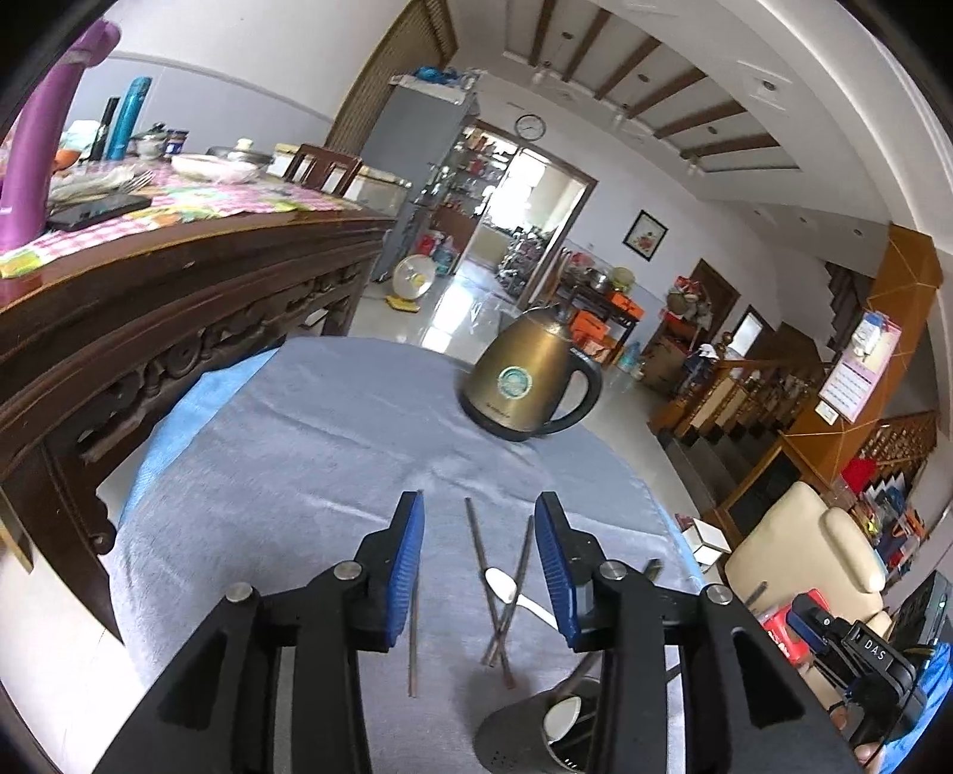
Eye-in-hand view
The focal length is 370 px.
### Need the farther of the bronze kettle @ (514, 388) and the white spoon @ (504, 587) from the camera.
The bronze kettle

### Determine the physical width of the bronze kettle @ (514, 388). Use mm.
216 mm

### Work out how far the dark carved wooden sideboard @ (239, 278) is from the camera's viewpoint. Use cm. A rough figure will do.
36 cm

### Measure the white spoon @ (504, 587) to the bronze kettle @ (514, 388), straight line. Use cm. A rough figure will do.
31 cm

